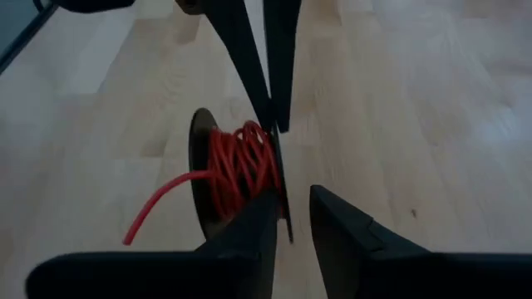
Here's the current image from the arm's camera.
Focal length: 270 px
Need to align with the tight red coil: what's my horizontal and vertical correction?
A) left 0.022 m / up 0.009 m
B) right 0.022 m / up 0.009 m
A) left 0.022 m / up 0.009 m
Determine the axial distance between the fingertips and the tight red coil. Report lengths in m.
0.013 m.
